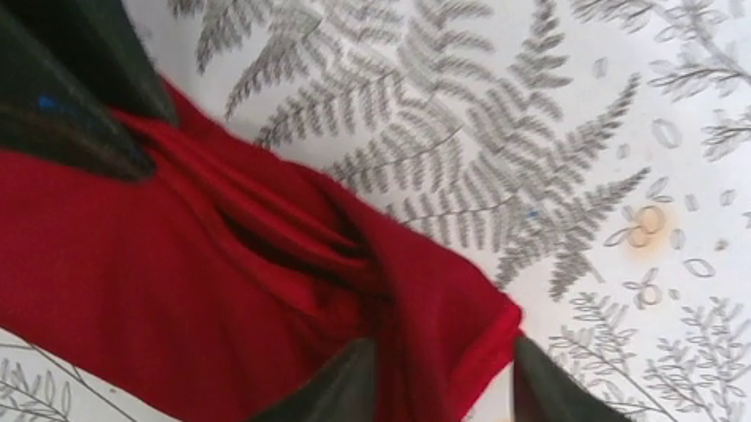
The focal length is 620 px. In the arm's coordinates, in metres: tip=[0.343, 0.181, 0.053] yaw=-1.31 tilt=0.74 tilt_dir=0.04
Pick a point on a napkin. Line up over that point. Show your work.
Napkin: pixel (181, 269)
Spot straight below the gripper: (434, 342)
Gap right in the image ≈ -0.064 m
Gap up in the image ≈ 0.018 m
Image right, in the arm's axes = (cos(yaw), sin(yaw)) = (cos(-1.31), sin(-1.31)) = (0.258, -0.966)
Image up, in the arm's axes = (-sin(yaw), cos(yaw)) = (0.966, 0.258)
Move = gap right × image right + gap up × image up = -0.064 × (0.258, -0.966) + 0.018 × (0.966, 0.258) = (0.001, 0.066) m
Target = tip + move = (0.343, 0.181) + (0.001, 0.066) = (0.344, 0.247) m
Distance to move = √(0.001² + 0.066²) = 0.066 m
Lined up to begin with (within 0.02 m)? 0.066 ≥ 0.02, so no
